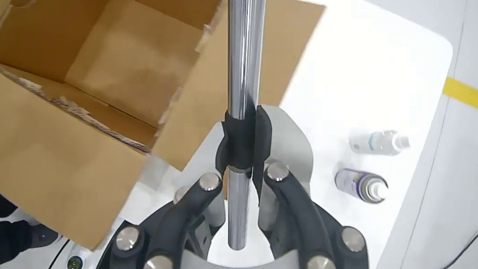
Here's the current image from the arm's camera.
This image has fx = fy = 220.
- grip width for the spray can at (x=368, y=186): 4.0 cm.
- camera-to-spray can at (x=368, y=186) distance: 31.1 cm.
